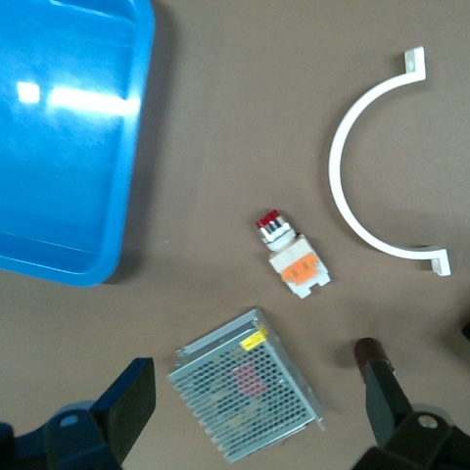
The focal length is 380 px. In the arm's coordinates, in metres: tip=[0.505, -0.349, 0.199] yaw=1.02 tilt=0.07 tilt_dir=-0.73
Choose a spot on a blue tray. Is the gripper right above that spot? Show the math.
Blue tray: pixel (58, 68)
Going straight down, the gripper lands at: (276, 270)
Gap right in the picture ≈ -0.191 m
Gap up in the picture ≈ 0.188 m
Picture right, in the arm's axes = (cos(yaw), sin(yaw)) = (cos(1.02), sin(1.02)) = (0.523, 0.852)
Picture up, in the arm's axes = (-sin(yaw), cos(yaw)) = (-0.852, 0.523)
Move = gap right × picture right + gap up × picture up = -0.191 × (0.523, 0.852) + 0.188 × (-0.852, 0.523) = (-0.260, -0.064) m
New position = tip + move = (0.505, -0.349) + (-0.260, -0.064) = (0.245, -0.413) m
Distance to move = √((-0.260)² + (-0.064)²) = 0.268 m
Lined up (within 0.02 m)? 0.268 ≥ 0.02, so no
